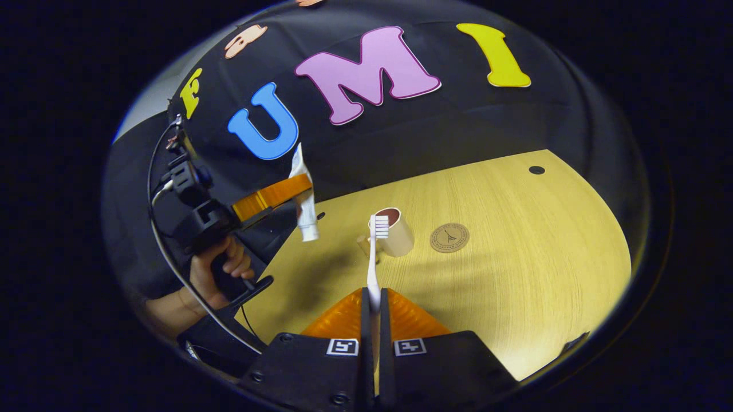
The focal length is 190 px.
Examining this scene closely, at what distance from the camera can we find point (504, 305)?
7.88 inches

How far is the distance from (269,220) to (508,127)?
120.4cm

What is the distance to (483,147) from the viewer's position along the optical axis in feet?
1.650

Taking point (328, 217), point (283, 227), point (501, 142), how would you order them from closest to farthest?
point (501, 142)
point (328, 217)
point (283, 227)

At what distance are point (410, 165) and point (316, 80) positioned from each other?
463mm

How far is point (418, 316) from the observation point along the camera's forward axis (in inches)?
3.46

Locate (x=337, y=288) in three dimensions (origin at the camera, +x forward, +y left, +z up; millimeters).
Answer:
(426, 76, -224)

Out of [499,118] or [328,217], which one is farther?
[328,217]

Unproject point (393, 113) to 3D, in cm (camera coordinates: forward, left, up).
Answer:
(48.2, -7.9, 33.7)

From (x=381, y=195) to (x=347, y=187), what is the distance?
157 mm

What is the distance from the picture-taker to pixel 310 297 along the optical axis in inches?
17.09

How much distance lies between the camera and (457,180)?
53.9cm

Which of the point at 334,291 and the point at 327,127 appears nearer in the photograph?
the point at 334,291

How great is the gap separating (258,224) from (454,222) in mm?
985

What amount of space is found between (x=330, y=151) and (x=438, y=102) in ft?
1.362

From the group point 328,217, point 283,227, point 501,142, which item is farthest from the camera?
point 283,227

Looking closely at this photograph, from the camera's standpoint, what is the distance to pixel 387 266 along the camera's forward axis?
415 millimetres

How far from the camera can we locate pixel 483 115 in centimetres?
41.4

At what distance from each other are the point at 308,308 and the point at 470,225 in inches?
18.56

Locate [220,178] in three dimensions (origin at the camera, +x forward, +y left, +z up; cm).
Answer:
(78.1, 82.5, 21.0)

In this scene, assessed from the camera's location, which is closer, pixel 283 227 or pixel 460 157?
pixel 460 157

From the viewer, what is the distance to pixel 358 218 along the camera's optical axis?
641 millimetres

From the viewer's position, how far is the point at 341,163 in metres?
0.667
